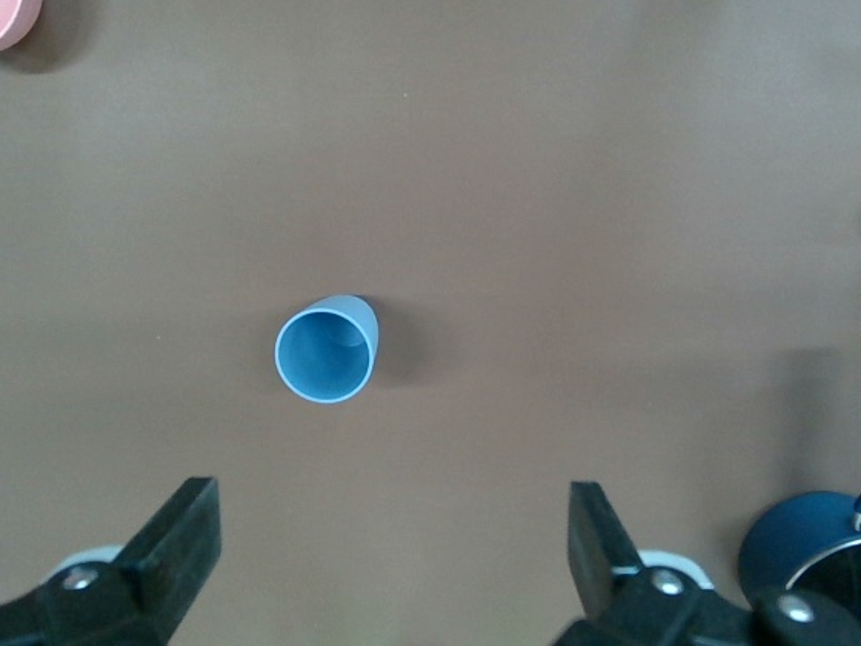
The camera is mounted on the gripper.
Q: How far do I shift left or right to line up with the light-blue cup seen at (328, 345) in inches? Just the number. Count right as positive.
A: -3.5
